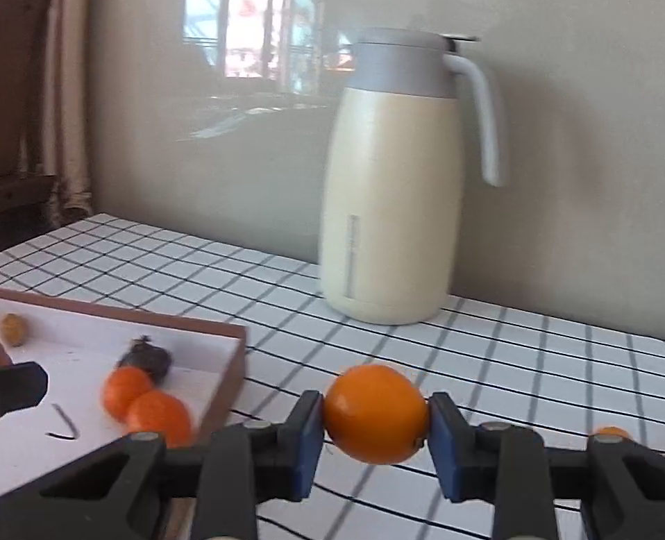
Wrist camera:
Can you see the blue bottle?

No.

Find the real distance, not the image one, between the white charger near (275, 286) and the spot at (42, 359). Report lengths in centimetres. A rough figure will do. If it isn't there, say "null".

null

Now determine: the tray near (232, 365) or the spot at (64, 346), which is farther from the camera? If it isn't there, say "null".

The spot at (64, 346).

